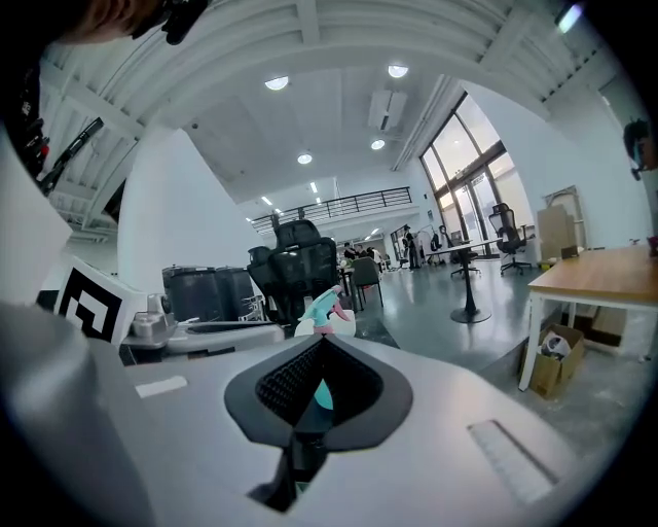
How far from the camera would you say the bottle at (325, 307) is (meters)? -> 0.25
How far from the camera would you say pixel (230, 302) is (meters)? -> 1.76
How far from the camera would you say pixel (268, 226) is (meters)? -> 6.50
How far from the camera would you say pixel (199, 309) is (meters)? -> 1.20
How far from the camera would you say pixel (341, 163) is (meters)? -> 5.95
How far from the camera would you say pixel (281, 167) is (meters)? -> 5.63
